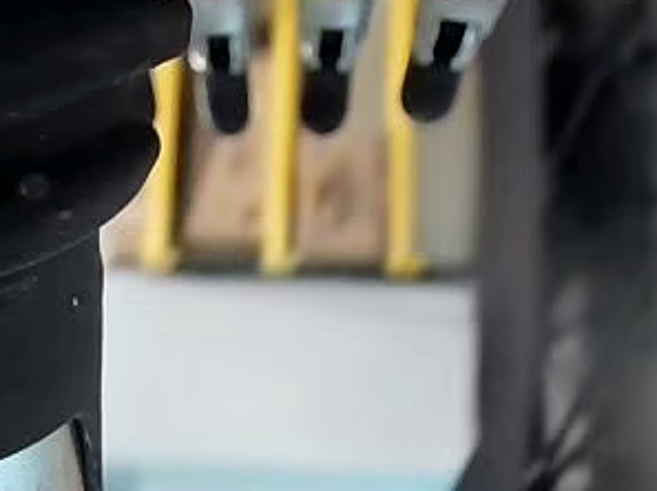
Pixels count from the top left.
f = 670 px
How far away does the spot at (67, 416) sit from the point where this was shot? Tell me briefly.
=> Approximately 7.9 centimetres.
Who is nearer to the camera, the spot at (94, 478) or the spot at (82, 149)? Answer in a sentence.
=> The closer one is the spot at (82, 149).
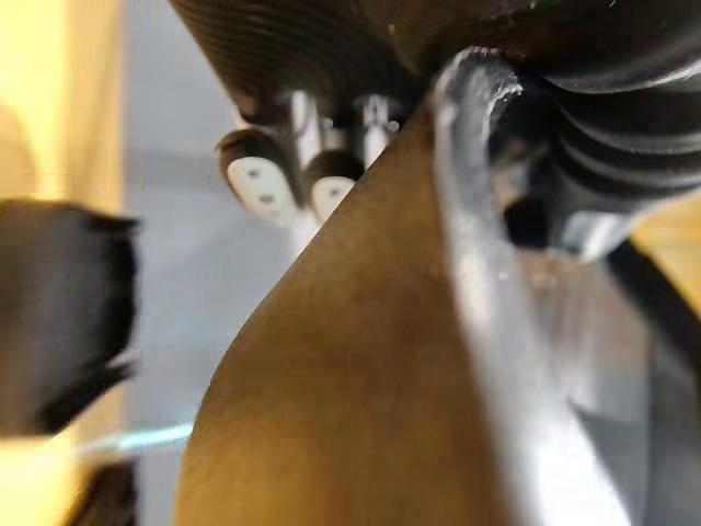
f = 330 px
How far away does the spot at (552, 127) sit from the point where this was shot? Tell me briefly.
=> Approximately 6.9 centimetres.
Who is nearer to the camera, the spot at (500, 490) or the spot at (321, 261)? Answer in a sentence.
=> The closer one is the spot at (500, 490).
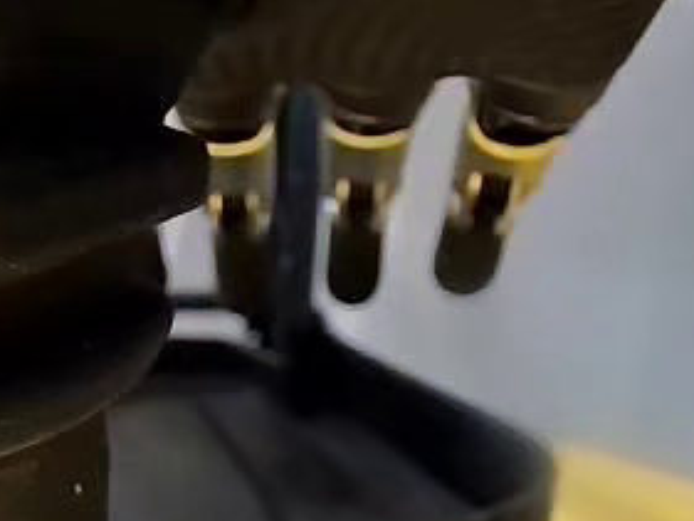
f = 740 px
How far away does the spot at (53, 379) sit from the point where this was shot? Tell me briefly.
=> Approximately 5.8 centimetres.
Who is nearer to the camera, the spot at (589, 11) or the spot at (109, 218)? Answer in a sentence.
=> The closer one is the spot at (109, 218).
